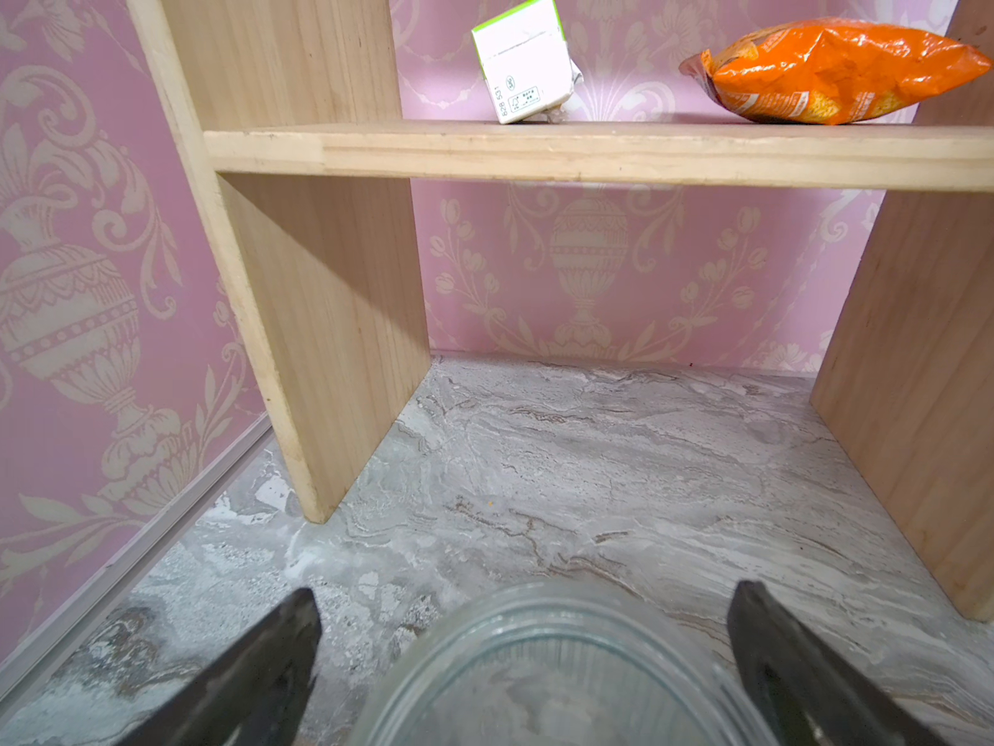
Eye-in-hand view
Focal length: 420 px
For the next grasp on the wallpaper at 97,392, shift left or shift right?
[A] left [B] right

A

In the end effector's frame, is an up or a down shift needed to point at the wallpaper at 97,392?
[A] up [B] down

B

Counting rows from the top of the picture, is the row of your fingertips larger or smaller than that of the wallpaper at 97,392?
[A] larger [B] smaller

A

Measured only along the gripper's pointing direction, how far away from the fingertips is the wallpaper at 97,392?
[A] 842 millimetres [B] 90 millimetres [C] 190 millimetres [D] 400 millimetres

C

